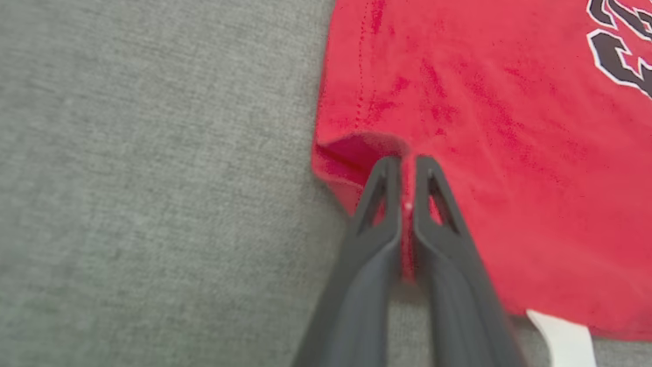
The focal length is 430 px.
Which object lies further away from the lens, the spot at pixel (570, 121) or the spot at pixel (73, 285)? The spot at pixel (570, 121) sits farther back.
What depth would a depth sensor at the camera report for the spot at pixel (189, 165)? 13.4cm from the camera.
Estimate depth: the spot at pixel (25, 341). 11.5cm from the camera.
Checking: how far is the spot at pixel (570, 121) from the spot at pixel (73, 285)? Around 18.1cm, point to point.
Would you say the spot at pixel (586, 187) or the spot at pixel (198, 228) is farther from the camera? I'd go with the spot at pixel (586, 187).
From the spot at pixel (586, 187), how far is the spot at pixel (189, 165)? About 14.7cm.
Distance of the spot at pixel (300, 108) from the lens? Somewhere near 14.8cm.
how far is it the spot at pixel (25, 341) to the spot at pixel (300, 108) ~9.1cm
